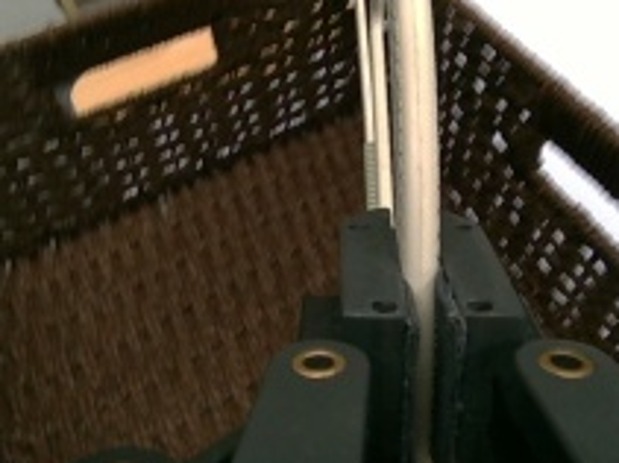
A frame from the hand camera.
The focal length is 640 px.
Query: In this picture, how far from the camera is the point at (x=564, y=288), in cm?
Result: About 27.6 cm.
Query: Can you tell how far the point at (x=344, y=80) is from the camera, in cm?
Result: It's roughly 37.5 cm from the lens.
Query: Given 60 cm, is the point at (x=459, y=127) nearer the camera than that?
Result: Yep
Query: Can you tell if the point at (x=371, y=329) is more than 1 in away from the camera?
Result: Yep
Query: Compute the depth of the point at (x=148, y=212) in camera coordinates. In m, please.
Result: Maybe 0.362 m.
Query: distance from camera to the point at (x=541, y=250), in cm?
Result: About 28.3 cm.
